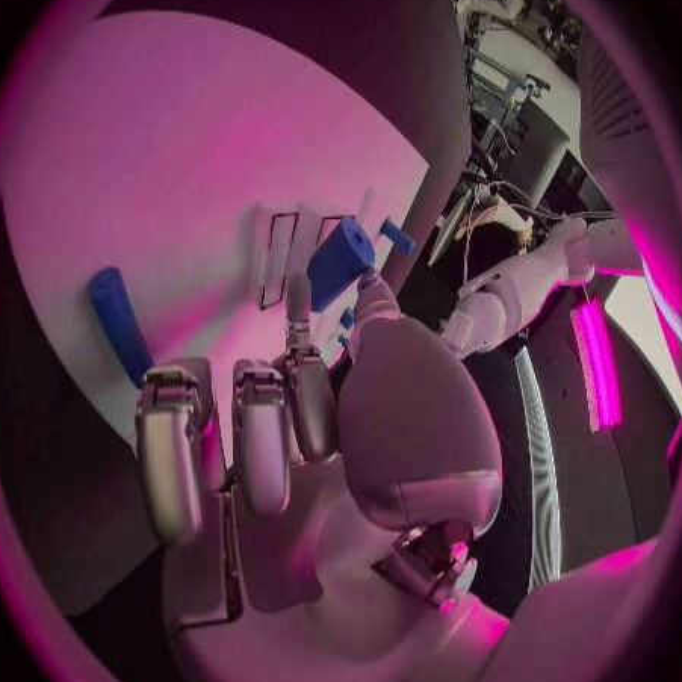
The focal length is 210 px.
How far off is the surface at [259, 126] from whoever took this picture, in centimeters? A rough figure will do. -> ~7 centimeters
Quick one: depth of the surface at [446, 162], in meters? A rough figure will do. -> ~0.32 meters
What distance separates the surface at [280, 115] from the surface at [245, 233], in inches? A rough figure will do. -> ~2 inches
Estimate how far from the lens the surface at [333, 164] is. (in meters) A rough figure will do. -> ~0.12 meters
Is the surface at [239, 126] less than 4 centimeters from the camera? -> No
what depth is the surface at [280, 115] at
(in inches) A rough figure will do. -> ~3 inches
